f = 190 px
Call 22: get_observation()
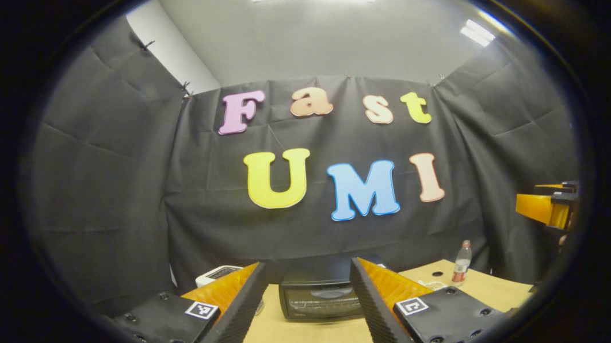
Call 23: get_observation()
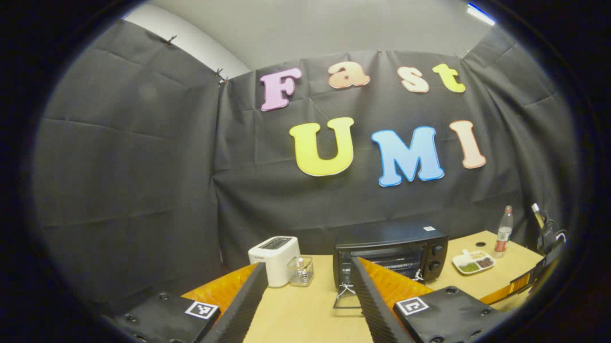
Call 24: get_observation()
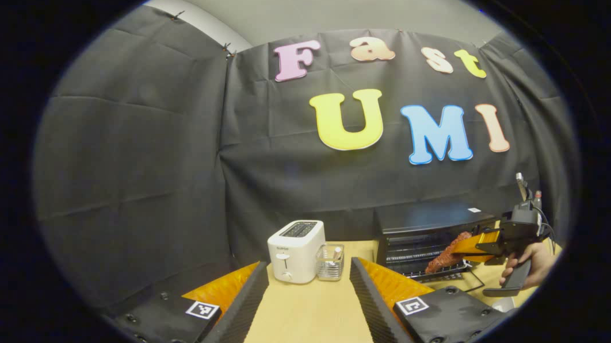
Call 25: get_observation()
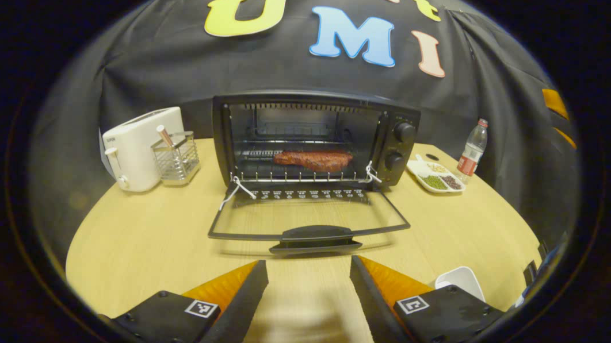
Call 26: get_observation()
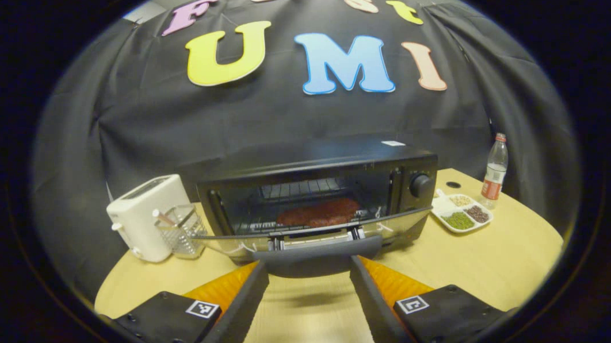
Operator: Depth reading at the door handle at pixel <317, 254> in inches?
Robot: about 5.4in
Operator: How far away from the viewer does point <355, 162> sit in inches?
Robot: about 9.7in
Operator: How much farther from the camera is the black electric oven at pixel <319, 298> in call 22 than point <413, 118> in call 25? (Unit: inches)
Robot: 5.4in
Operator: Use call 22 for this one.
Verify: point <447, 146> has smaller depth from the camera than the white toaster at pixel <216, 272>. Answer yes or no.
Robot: no
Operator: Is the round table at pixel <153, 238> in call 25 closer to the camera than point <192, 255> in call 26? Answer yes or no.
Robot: yes
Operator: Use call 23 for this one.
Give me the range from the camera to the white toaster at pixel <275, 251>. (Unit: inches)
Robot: about 22.9in
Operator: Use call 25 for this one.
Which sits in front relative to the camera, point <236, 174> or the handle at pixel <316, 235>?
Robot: the handle at pixel <316, 235>
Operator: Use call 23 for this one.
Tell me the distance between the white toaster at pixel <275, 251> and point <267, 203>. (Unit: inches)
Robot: about 17.5in
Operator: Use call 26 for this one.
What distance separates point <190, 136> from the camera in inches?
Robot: about 22.6in
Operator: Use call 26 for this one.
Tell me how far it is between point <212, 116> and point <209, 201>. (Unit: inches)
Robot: about 18.0in
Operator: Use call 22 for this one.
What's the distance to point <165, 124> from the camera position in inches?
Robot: about 37.6in
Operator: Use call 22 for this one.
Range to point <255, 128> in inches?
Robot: about 43.2in
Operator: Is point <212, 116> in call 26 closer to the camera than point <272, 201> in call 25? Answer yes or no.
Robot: no
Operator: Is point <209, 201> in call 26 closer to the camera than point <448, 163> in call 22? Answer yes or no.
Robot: yes
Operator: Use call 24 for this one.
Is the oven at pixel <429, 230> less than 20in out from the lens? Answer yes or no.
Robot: yes
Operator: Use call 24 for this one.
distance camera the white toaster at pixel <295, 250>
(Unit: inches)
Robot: about 18.2in
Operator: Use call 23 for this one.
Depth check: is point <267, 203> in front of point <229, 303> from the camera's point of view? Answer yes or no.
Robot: no
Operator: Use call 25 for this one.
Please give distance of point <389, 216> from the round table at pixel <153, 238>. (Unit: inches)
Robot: about 16.3in
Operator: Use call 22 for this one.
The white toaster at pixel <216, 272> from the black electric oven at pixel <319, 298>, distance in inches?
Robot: about 17.3in
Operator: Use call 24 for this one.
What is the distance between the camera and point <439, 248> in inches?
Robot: about 17.5in
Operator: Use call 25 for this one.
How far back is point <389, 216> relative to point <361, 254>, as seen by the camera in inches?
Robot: about 2.3in
